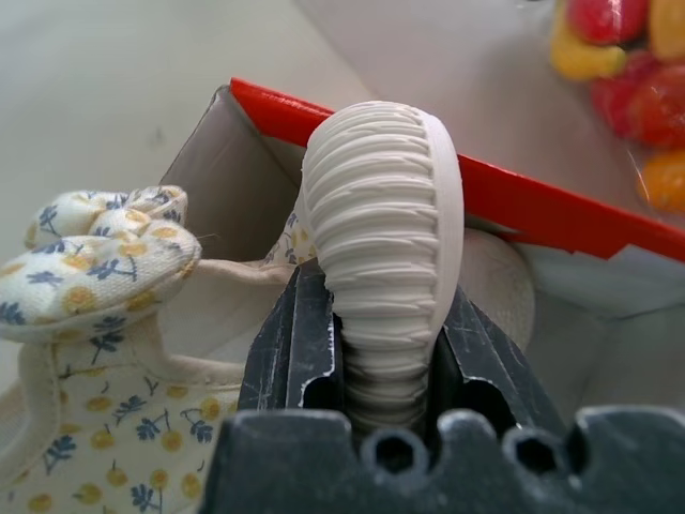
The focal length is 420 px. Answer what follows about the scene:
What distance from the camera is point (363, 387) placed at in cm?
6.5

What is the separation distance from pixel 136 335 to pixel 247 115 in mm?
80

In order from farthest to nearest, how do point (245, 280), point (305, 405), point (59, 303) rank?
point (245, 280) > point (59, 303) > point (305, 405)

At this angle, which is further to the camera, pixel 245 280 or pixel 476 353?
pixel 245 280

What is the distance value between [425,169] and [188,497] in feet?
0.318

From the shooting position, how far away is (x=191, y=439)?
0.344 ft

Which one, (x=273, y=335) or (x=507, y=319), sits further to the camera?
(x=507, y=319)

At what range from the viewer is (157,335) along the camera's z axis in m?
0.096

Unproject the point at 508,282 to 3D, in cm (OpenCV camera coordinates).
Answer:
(5.9, 0.9, 14.4)

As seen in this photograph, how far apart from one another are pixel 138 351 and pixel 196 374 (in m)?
0.015

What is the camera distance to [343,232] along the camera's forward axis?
6.8 cm

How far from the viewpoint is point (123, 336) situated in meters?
0.092

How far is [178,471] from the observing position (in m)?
0.105

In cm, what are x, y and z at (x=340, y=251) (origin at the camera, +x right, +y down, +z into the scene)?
(0.1, -0.1, 6.7)

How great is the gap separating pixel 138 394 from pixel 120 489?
26 millimetres

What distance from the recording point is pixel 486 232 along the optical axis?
143mm

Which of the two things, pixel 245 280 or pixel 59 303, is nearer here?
pixel 59 303

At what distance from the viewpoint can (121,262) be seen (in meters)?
0.085

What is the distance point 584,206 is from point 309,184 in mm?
79

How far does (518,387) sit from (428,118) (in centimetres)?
4.6

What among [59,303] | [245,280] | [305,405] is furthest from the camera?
[245,280]

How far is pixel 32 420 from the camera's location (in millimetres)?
94

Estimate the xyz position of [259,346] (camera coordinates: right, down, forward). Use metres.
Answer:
(-0.012, 0.014, 0.066)
